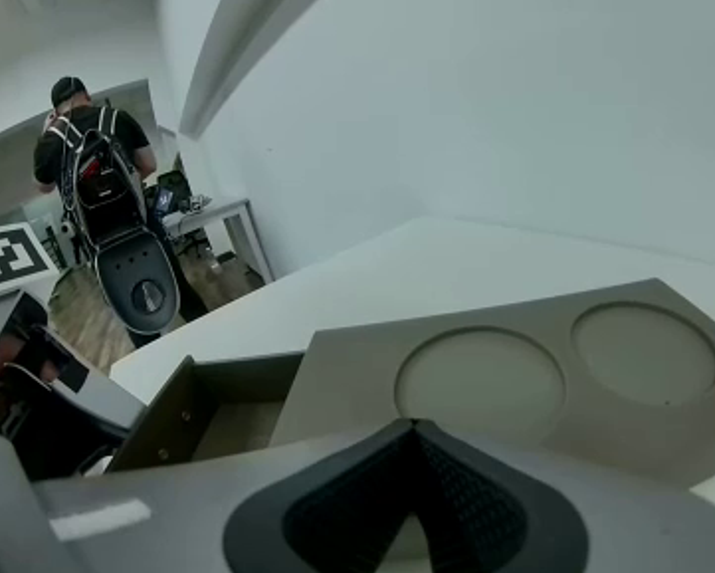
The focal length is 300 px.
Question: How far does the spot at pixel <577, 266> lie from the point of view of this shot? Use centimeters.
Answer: About 29.1 centimeters.

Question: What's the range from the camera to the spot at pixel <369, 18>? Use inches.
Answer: About 20.0 inches.

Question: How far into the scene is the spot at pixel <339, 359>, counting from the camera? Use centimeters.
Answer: About 16.3 centimeters.

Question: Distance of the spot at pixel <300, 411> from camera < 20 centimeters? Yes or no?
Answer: Yes.

